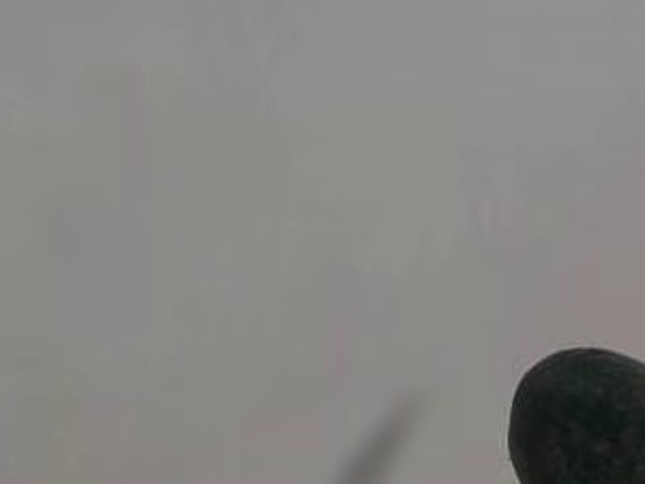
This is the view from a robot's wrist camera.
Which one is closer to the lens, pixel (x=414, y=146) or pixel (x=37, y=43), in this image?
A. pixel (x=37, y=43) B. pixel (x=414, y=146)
A.
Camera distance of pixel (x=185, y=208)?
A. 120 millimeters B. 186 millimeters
B.
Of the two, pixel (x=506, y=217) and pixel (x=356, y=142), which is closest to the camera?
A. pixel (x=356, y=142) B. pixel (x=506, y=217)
A.
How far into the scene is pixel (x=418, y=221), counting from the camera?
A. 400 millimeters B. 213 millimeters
B.
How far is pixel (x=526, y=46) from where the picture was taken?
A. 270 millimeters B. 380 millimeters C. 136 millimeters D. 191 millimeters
D.
